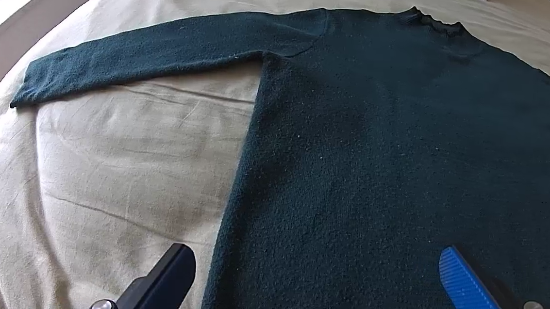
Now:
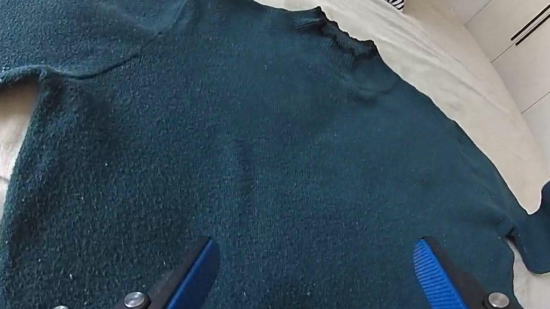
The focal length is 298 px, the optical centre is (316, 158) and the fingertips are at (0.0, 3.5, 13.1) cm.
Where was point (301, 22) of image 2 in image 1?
[405, 18]
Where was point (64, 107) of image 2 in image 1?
[282, 67]
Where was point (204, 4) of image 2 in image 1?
[339, 17]
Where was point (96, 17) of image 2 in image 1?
[278, 30]
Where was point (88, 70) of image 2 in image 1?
[287, 54]
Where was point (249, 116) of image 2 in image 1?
[389, 71]
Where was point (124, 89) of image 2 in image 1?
[311, 62]
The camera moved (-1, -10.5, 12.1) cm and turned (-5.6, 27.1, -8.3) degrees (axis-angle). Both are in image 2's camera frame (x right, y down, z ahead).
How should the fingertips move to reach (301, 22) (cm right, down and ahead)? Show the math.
In image 1: (405, 18)
Lens distortion: too large to triangulate
Depth by eye ≈ 30.7 cm
Right of the camera ≈ -1.7 cm
Down from the camera ≈ -15.2 cm
From the fingertips = (right, down, depth) - fingertips = (-1.7, -15.2, 30.7) - (0.0, 3.5, 13.1) = (-1.7, -18.7, 17.6) cm
Would closing now pinch that exact spot? no
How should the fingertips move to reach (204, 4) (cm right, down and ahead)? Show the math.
In image 1: (339, 17)
Lens distortion: too large to triangulate
Depth by eye ≈ 23.5 cm
Right of the camera ≈ -10.4 cm
Down from the camera ≈ -14.3 cm
From the fingertips = (right, down, depth) - fingertips = (-10.4, -14.3, 23.5) - (0.0, 3.5, 13.1) = (-10.4, -17.8, 10.4) cm
Would closing now pinch that exact spot? no
